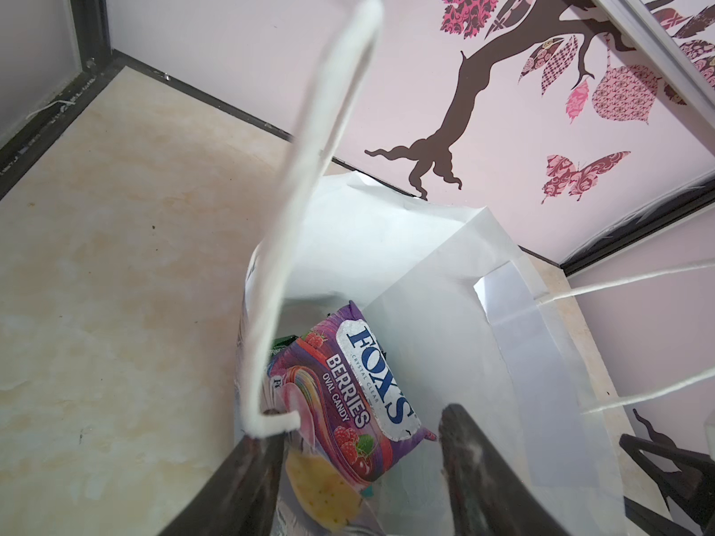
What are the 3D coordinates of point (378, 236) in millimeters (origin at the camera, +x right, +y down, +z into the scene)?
(18, -26, 249)

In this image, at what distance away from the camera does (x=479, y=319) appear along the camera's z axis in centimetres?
24.0

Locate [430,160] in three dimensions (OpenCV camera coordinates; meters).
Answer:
(0.160, -0.222, 0.648)

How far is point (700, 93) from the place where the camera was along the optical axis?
48.9 cm

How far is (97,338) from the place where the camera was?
0.951 feet

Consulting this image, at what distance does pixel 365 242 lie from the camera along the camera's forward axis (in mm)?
256

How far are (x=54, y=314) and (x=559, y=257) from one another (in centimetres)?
111.3

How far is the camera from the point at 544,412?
0.632 feet

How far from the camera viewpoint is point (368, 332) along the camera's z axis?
262 mm

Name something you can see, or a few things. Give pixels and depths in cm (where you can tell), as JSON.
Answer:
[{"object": "purple sweet packet", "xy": [359, 385], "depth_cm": 23.3}, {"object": "cord handle", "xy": [313, 162]}]

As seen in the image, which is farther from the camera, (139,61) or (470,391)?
(139,61)

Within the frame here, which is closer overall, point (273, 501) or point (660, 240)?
point (273, 501)

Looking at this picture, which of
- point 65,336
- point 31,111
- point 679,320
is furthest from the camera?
point 679,320

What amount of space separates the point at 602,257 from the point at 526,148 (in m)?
0.449

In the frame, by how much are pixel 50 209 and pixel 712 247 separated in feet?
3.885

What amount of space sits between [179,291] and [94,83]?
0.339m

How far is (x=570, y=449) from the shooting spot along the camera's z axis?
0.176m

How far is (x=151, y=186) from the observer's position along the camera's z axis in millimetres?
384
